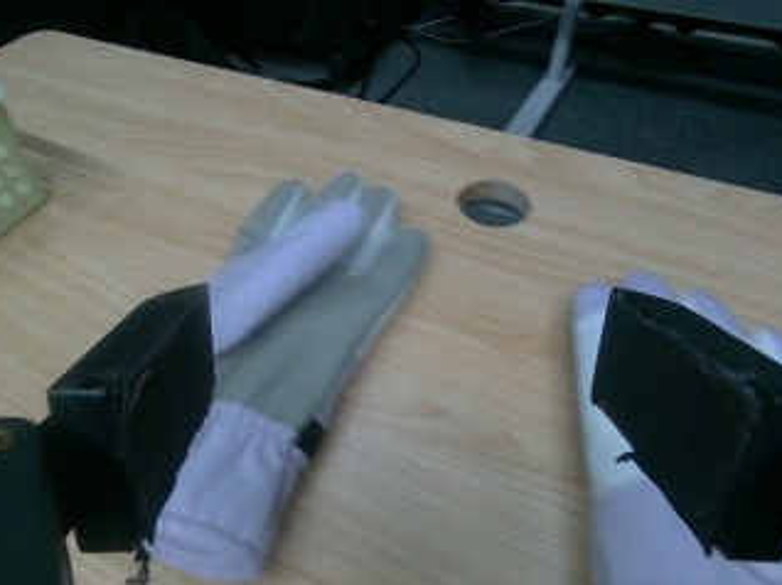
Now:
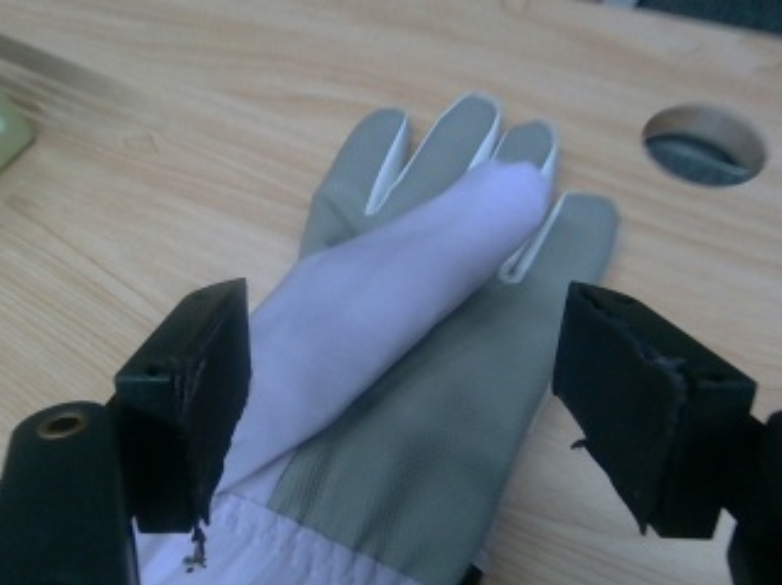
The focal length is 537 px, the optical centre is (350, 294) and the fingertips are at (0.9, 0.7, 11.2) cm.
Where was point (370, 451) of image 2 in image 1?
[258, 362]
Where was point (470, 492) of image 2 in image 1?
[316, 380]
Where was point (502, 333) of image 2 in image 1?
[345, 301]
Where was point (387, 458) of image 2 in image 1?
[267, 368]
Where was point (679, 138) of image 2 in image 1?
[491, 202]
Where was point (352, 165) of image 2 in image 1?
[265, 212]
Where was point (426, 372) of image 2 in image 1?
[296, 321]
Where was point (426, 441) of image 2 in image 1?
[292, 356]
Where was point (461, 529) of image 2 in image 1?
[308, 398]
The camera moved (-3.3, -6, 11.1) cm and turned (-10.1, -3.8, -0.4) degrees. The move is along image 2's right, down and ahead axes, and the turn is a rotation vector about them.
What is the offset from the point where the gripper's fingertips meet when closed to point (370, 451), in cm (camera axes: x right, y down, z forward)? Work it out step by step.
In image 1: (258, 362)
Lens distortion: small
With the camera's turn undone = (258, 362) rotated by (10.1, 3.8, 0.4) degrees = (295, 266)
Disparity in y = 266 - 451 = -185 px
Pixels from centre = 266 - 294 = -28 px
Depth = (focal length * move down - pixels from centre * move ahead) / disparity = (537 * (-6) - (-28) * 11.1) / (-185) = (-3222 - (-310.8)) / (-185) = -2911.2 / (-185) = 15.7 cm
Right of the camera = (x - centre x) * depth / focal length = (370 - 350) * 15.7 / 537 = 0.6 cm
Down from the camera = (y - centre y) * depth / focal length = (451 - 294) * 15.7 / 537 = 4.6 cm
From the fingertips = (right, down, depth) - fingertips = (0.6, 4.6, 15.7) - (0.9, 0.7, 11.2) = (-0.3, 3.9, 4.5) cm
Between the fingers? no
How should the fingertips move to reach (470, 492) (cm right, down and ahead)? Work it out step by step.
In image 1: (316, 380)
Lens distortion: small
With the camera's turn undone = (316, 380) rotated by (10.1, 3.8, 0.4) degrees = (352, 284)
Disparity in y = 284 - 492 = -208 px
Pixels from centre = 284 - 294 = -10 px
Depth = (focal length * move down - pixels from centre * move ahead) / disparity = (537 * (-6) - (-10) * 11.1) / (-208) = (-3222 - (-111)) / (-208) = -3111 / (-208) = 15.0 cm
Right of the camera = (x - centre x) * depth / focal length = (470 - 350) * 15.0 / 537 = 3.4 cm
Down from the camera = (y - centre y) * depth / focal length = (492 - 294) * 15.0 / 537 = 5.5 cm
From the fingertips = (right, down, depth) - fingertips = (3.4, 5.5, 15.0) - (0.9, 0.7, 11.2) = (2.5, 4.8, 3.8) cm
Between the fingers? no
